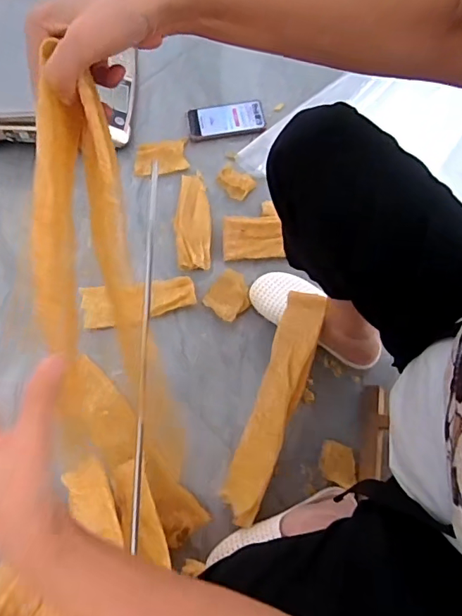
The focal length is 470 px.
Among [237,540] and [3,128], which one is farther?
[3,128]

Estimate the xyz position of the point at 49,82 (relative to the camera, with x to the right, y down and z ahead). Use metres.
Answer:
(-0.117, -0.145, 0.301)

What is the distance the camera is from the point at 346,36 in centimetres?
34.7

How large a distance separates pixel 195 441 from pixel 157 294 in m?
0.259

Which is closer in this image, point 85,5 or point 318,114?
point 85,5

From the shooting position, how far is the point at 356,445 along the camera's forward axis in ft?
2.504

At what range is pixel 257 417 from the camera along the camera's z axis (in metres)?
0.729

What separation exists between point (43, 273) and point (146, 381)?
48.8 cm

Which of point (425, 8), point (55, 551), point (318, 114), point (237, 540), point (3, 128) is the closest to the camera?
point (55, 551)

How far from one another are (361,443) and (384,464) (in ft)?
0.148

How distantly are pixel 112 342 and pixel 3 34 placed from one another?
0.663m

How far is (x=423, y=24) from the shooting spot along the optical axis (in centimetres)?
33.9

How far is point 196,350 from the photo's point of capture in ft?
2.741

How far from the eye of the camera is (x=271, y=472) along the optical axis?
27.45 inches

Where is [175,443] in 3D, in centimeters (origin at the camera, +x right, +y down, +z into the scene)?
(-9.0, 22.0, 77.7)

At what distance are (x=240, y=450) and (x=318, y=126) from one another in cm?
48.3

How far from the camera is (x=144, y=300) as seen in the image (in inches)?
33.70

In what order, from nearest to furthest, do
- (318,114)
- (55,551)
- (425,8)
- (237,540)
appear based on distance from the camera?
1. (55,551)
2. (425,8)
3. (318,114)
4. (237,540)

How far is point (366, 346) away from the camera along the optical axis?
735mm

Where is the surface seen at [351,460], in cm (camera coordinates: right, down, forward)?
(18.2, 23.1, 72.2)

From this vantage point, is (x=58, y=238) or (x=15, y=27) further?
(x=15, y=27)

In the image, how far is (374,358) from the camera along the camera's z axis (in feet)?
2.476

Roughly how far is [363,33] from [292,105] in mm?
673
